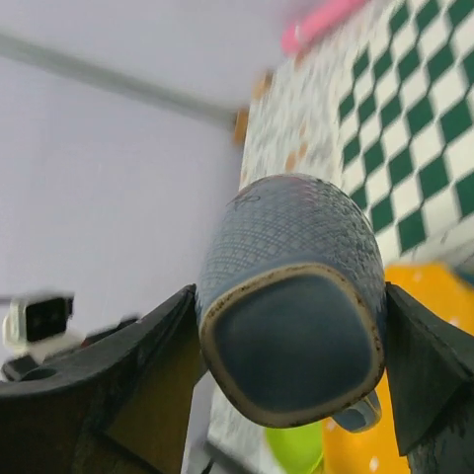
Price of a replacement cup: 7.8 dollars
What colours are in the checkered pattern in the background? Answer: Dark green and white
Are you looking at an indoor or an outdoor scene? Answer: Indoors
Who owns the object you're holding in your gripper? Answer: I can't tell from the photo who owns it.
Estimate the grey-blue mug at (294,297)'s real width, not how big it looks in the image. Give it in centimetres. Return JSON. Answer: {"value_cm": 4.9}
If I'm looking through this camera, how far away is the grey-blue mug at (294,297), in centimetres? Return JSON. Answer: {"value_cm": 10.1}
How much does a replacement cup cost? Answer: 7.8 dollars
